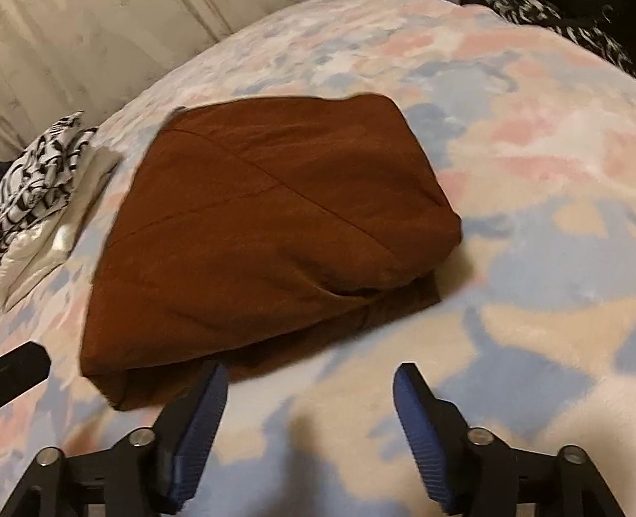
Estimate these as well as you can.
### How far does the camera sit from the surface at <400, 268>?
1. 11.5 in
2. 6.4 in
2

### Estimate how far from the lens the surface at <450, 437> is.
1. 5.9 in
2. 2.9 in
2

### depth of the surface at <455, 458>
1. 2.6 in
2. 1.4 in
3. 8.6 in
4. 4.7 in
1

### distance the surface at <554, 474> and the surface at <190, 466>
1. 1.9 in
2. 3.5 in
2

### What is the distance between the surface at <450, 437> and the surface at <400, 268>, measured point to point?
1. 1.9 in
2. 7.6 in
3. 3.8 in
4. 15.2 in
3

